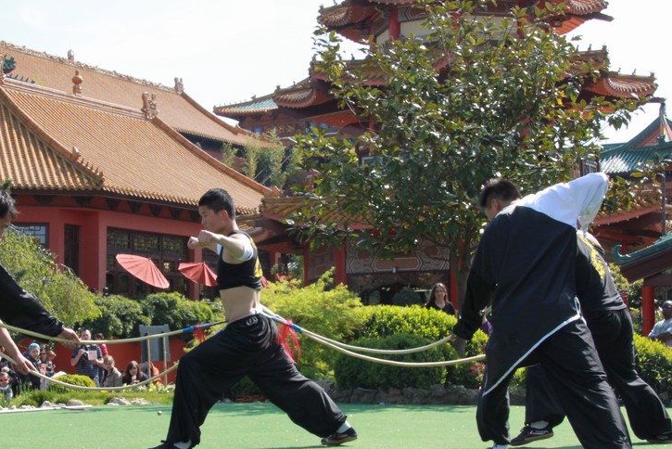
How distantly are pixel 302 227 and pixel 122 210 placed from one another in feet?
42.5

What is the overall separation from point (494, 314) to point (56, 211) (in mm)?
20699

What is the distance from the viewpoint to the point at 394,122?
12794 millimetres

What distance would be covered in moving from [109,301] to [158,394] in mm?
9869

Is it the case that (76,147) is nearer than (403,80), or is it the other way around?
(403,80)

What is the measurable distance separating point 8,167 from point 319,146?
13788mm

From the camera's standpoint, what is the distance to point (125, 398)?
45.4 feet

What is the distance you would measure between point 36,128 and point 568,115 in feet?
55.0

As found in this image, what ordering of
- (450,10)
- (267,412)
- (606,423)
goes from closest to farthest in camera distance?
(606,423) < (267,412) < (450,10)

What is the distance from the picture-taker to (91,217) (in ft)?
85.5

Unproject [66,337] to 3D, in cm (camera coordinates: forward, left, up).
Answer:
(658, 164, -69)

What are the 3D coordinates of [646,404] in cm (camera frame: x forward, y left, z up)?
(688, -192, -111)

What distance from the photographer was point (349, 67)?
22325mm

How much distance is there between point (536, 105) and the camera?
42.4 feet

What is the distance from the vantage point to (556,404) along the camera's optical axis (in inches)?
295

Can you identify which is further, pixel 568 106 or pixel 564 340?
pixel 568 106

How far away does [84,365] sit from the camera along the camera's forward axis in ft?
61.0

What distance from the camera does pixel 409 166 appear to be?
490 inches

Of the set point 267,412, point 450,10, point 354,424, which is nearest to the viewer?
point 354,424

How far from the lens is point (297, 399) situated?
7.01 meters

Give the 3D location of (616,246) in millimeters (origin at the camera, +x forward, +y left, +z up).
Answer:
(24623, -6196, -486)

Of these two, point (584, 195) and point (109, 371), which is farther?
point (109, 371)

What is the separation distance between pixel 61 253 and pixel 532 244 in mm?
20395
